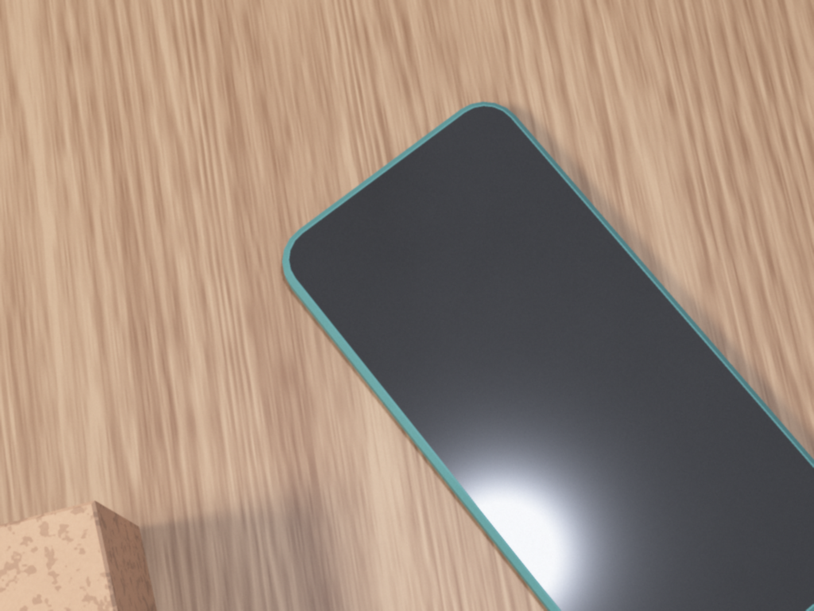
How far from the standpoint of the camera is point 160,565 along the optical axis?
0.377 metres

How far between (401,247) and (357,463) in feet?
0.193

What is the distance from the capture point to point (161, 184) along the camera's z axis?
0.403m

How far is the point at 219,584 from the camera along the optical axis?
0.375 metres

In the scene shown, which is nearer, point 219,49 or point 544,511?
point 544,511

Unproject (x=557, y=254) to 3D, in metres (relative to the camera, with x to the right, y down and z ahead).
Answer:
(0.040, -0.013, 0.389)

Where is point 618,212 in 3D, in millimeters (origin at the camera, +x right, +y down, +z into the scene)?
(58, -25, 401)

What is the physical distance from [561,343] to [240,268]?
8.9 centimetres

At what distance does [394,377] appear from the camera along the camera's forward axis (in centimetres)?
38.1

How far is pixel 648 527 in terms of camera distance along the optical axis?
1.215ft

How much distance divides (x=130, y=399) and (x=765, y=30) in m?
0.205

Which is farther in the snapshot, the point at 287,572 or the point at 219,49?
the point at 219,49

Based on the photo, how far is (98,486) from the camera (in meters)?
0.382

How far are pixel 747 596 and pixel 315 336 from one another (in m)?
0.130

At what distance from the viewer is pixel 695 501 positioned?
37.2 cm

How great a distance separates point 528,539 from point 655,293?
7.3 centimetres

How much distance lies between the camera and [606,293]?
38.6 centimetres

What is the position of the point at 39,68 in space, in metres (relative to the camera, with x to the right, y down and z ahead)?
(-0.104, -0.067, 0.413)

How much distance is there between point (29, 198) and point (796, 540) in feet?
0.736

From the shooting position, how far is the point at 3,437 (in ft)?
1.265

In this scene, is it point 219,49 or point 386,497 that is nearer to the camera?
point 386,497
